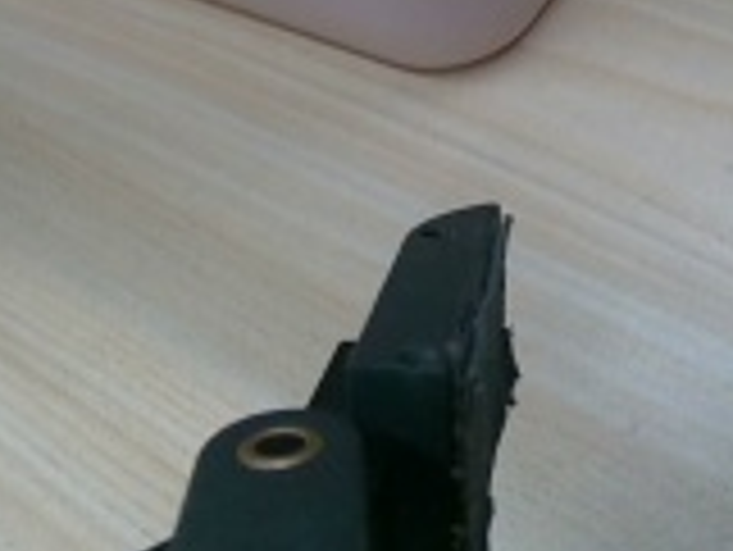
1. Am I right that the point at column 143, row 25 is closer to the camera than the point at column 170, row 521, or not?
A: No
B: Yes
A: No
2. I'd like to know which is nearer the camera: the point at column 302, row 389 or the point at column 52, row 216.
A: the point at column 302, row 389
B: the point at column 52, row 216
A: the point at column 302, row 389
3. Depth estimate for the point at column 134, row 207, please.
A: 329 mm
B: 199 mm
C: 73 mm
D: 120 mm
B: 199 mm
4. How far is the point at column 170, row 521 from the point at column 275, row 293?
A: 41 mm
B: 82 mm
A: 41 mm
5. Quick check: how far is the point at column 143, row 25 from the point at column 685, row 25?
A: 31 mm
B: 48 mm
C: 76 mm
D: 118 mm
D: 118 mm
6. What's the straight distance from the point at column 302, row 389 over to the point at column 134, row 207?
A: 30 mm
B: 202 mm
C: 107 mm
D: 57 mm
D: 57 mm
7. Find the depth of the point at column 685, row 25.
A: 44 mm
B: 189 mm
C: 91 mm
B: 189 mm
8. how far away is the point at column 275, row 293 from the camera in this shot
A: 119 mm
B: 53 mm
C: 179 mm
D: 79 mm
C: 179 mm
